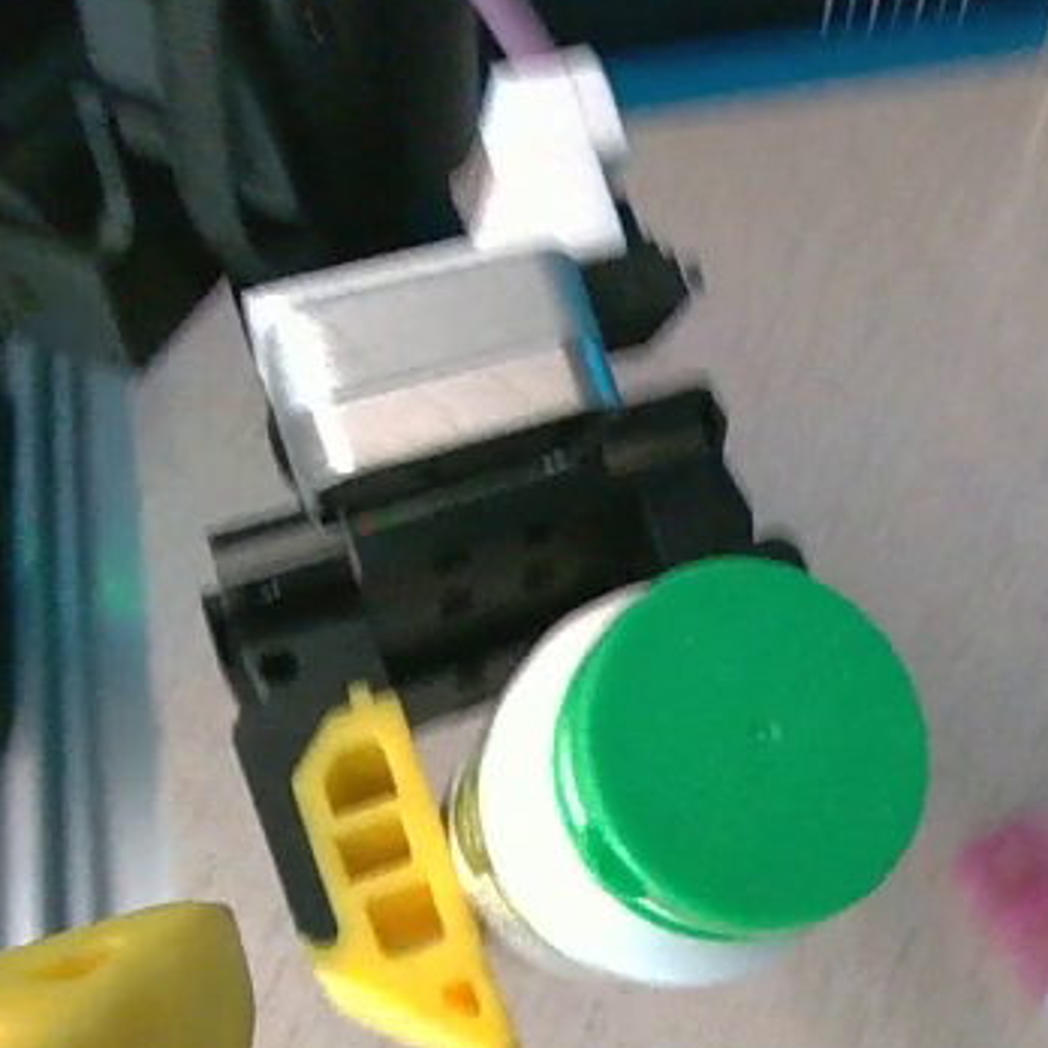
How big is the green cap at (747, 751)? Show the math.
Actual size ≈ 3.9 cm
Endpoints: (627, 906), (857, 611)
Apparent size = √((857 - 627)² + (906 - 611)²) = 374 px
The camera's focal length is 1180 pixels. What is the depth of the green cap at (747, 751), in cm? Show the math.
Depth = focal length × actual size / apparent size = 1180 × 3.9 / 374 = 12.3 cm
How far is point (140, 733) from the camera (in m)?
0.471
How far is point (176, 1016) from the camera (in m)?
0.083
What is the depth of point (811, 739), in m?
0.124
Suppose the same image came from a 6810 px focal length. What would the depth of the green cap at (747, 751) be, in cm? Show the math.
Depth = focal length × actual size / apparent size = 6810 × 3.9 / 374 = 71.0 cm
